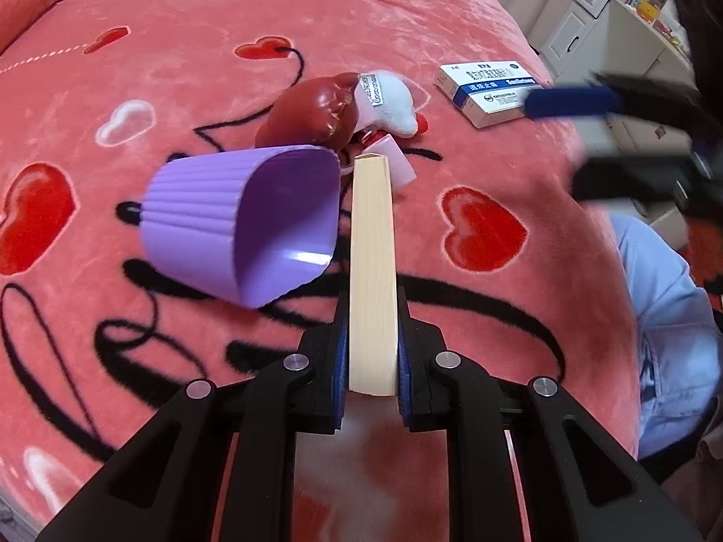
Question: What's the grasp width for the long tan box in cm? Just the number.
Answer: 1.5

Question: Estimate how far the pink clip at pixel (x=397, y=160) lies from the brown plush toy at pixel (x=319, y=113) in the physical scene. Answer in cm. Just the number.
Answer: 6.1

